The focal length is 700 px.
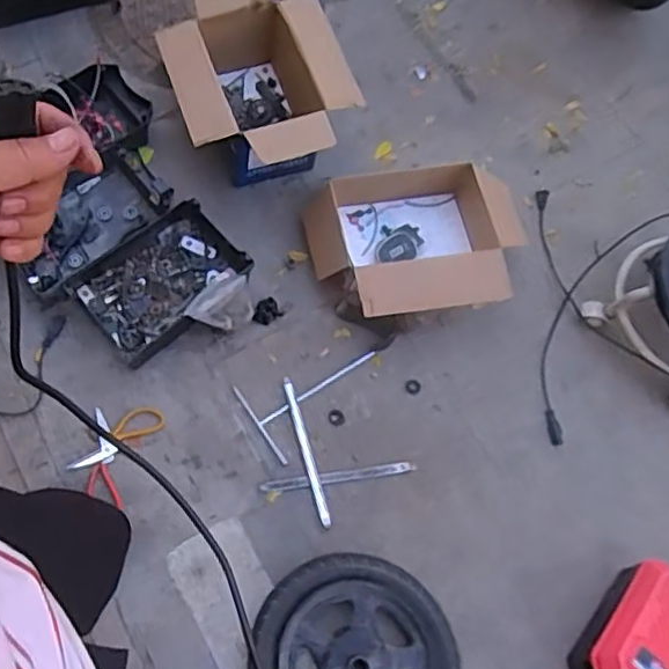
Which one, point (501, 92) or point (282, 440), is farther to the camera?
point (501, 92)

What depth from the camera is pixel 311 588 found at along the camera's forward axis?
1261 mm

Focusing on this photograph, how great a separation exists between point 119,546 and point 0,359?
2.301 feet

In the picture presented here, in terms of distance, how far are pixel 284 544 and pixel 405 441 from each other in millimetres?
314

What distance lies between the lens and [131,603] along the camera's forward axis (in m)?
1.240

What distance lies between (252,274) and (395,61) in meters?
0.728

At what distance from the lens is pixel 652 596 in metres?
1.333

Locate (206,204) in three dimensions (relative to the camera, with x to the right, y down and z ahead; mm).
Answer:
(-298, -302, 1574)

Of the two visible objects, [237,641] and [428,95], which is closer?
[237,641]

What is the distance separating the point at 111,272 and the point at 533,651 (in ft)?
3.551

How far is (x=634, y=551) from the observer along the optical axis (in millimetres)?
1447

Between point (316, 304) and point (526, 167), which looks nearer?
point (316, 304)

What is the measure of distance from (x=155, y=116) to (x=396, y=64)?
638 millimetres

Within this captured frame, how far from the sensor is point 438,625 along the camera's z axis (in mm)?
1290

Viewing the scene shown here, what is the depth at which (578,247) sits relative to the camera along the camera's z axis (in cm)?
169.3

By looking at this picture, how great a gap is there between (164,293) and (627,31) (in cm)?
148.0

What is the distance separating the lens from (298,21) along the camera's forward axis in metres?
1.535

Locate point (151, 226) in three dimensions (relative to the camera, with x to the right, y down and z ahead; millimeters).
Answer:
(-396, -234, 1456)

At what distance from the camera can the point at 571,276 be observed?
165.4cm

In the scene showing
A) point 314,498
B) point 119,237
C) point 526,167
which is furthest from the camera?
point 526,167

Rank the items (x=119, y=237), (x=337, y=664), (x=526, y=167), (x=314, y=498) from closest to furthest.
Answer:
1. (x=337, y=664)
2. (x=314, y=498)
3. (x=119, y=237)
4. (x=526, y=167)

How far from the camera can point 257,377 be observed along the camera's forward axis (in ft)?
4.731

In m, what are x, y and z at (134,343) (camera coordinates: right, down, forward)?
(-0.407, 0.016, 1.380)
